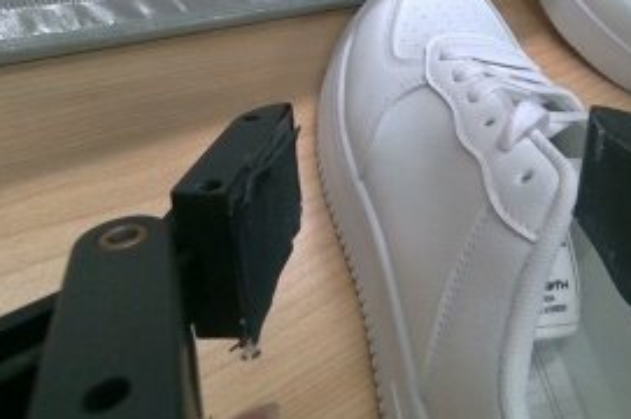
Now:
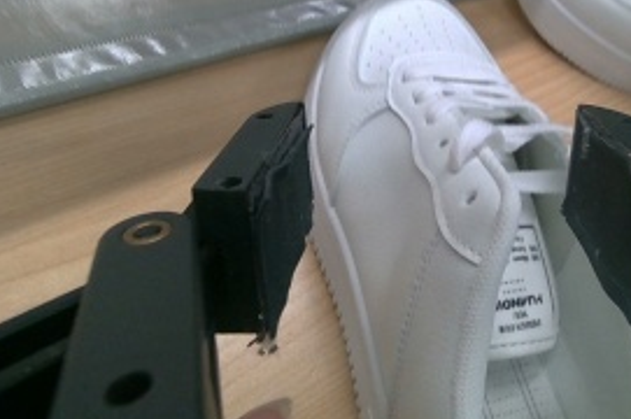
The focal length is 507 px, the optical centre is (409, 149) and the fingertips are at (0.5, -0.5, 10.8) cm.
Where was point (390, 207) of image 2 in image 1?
[429, 182]
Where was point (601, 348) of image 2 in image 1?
[624, 335]
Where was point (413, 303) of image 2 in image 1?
[457, 278]
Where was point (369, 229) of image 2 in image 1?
[403, 203]
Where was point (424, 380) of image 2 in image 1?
[468, 354]
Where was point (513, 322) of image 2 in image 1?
[541, 305]
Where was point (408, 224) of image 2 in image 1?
[451, 200]
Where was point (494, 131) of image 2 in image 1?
[544, 114]
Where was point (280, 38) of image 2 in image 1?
[303, 8]
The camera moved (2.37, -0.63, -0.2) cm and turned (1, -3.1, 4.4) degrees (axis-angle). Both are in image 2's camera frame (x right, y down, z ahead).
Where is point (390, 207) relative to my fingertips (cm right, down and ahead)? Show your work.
Match in image 1: (429, 182)
Lens distortion: small
Corrected for the turn = (429, 182) rotated by (-1, 3.1, -4.4) degrees = (459, 188)
Parallax in x = 459 - 390 = 69 px
Pixels from centre = 459 - 409 = 50 px
Depth = (focal length * move right - pixels from centre * move ahead) / parallax = (507 * 2.37 - 50 * (-0.2)) / 69 = (1201.59 - (-10)) / 69 = 1211.59 / 69 = 17.6 cm
Right of the camera = (x - centre x) * depth / focal length = (390 - 409) * 17.6 / 507 = -0.7 cm
Down from the camera = (y - centre y) * depth / focal length = (207 - 149) * 17.6 / 507 = 2.0 cm
From the fingertips = (right, down, depth) - fingertips = (-0.7, 2.0, 17.6) - (0.5, -0.5, 10.8) = (-1.2, 2.5, 6.8) cm
If I closed now, would that point be between the fingertips? no
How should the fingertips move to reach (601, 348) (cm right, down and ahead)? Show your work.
Match in image 1: (624, 335)
Lens distortion: small
Corrected for the turn = (624, 335) rotated by (-1, 3.1, -4.4) degrees = (673, 331)
Parallax in x = 673 - 601 = 72 px
Pixels from centre = 673 - 409 = 264 px
Depth = (focal length * move right - pixels from centre * move ahead) / parallax = (507 * 2.37 - 264 * (-0.2)) / 72 = (1201.59 - (-52.8)) / 72 = 1254.39 / 72 = 17.4 cm
Right of the camera = (x - centre x) * depth / focal length = (601 - 409) * 17.4 / 507 = 6.6 cm
Down from the camera = (y - centre y) * depth / focal length = (348 - 149) * 17.4 / 507 = 6.8 cm
From the fingertips = (right, down, depth) - fingertips = (6.6, 6.8, 17.4) - (0.5, -0.5, 10.8) = (6.1, 7.3, 6.6) cm
If I closed now, would that point be between the fingertips? no
